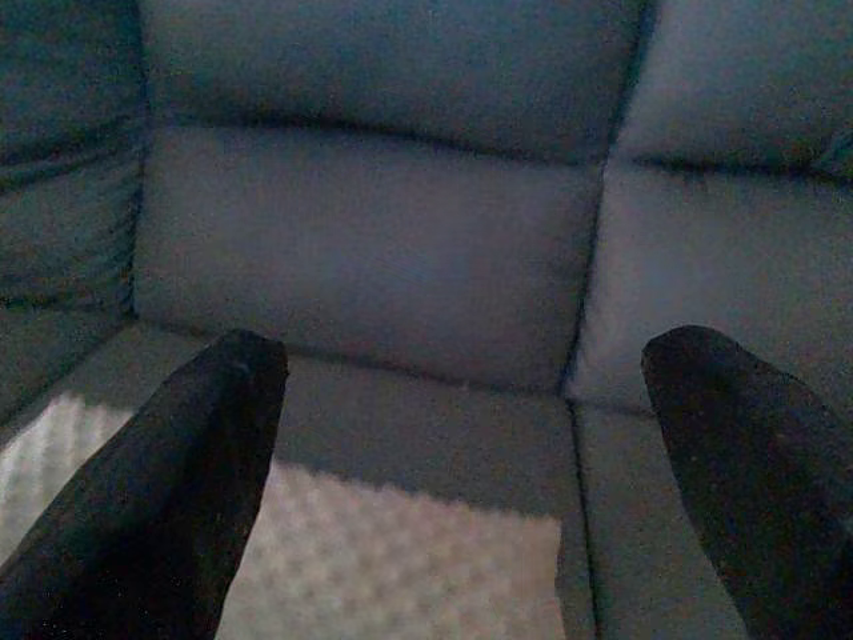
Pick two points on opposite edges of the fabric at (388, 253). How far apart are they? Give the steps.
True size ≈ 52.2 cm
Endpoints: (142, 216), (582, 282)
Apparent size = √((582 − 142)² + (282 − 216)²) = 445 px
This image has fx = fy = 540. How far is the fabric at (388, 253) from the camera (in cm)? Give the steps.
Distance from the camera = focal length × true size / apparent size = 540 × 52.2 / 445 = 63.3 cm
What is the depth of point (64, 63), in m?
0.58
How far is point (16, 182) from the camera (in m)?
0.62
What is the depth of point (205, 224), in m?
0.62
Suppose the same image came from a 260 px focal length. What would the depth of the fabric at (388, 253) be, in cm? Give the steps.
Distance from the camera = focal length × true size / apparent size = 260 × 52.2 / 445 = 30.5 cm
